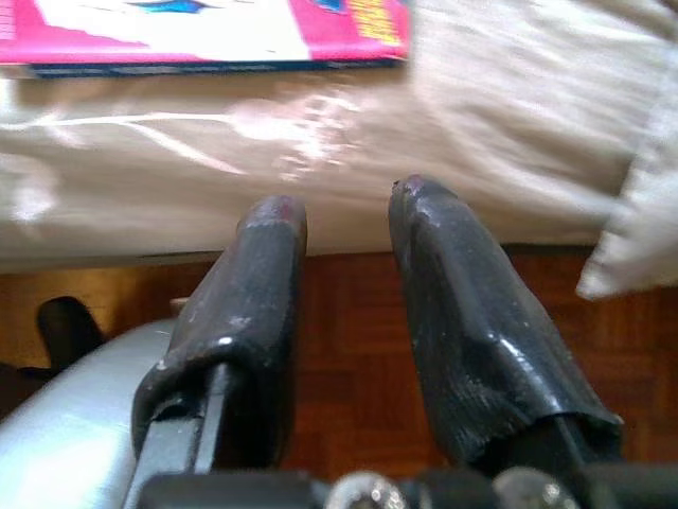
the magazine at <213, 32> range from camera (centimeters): 22.7
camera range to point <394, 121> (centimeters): 24.1
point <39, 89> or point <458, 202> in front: point <458, 202>
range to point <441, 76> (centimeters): 23.8
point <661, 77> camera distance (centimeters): 23.2
